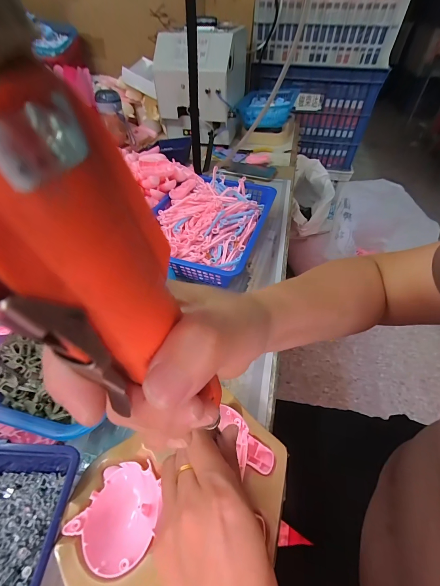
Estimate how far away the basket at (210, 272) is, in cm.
51.9
